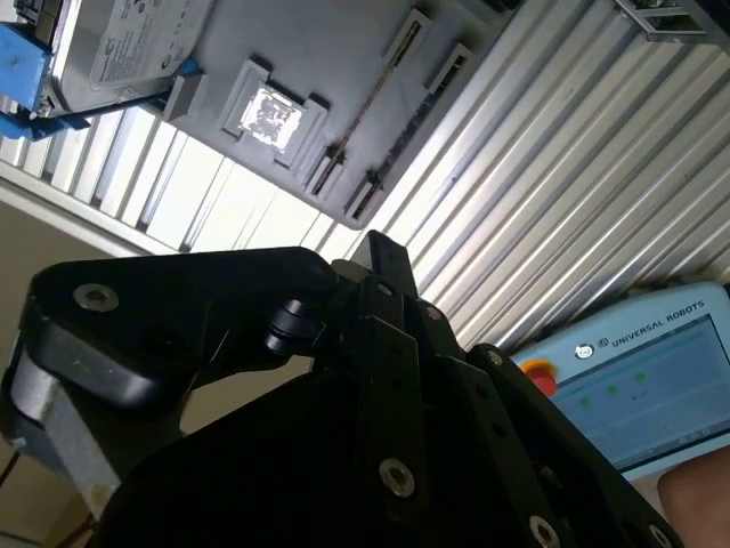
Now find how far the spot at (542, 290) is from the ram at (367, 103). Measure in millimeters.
230 mm.

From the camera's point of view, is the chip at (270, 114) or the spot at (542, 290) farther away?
The spot at (542, 290).

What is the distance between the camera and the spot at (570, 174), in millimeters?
361 mm.

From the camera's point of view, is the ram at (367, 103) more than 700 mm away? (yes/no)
No.

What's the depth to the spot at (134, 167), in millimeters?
358 mm.

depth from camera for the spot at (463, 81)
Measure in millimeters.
322 mm.

